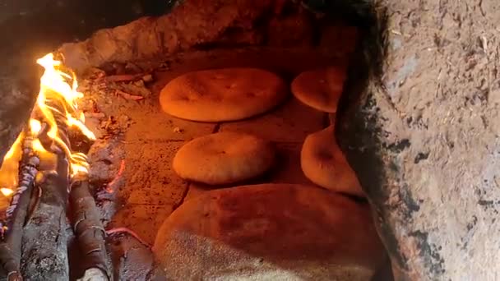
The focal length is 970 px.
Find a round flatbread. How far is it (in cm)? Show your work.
Pixel: (222, 94)
Opposite edges: (159, 99), (286, 88)
Size in pixels = sqrt((286 - 159)^2 + (99 - 88)^2) = 127 px
Actual size: about 25.8 cm
Distance = focal length * actual size / size in pixels = 970 * 25.8 / 127 = 197.1 cm
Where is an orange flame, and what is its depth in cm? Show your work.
Pixel: (69, 106)
Opposite edges: (48, 55), (81, 173)
Size in pixels = sqrt((81 - 48)^2 + (173 - 55)^2) = 123 px
Actual size: about 24.3 cm
Distance = focal length * actual size / size in pixels = 970 * 24.3 / 123 = 191.6 cm
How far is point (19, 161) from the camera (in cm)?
168.6
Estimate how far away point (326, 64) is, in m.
2.10
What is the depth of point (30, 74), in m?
1.45
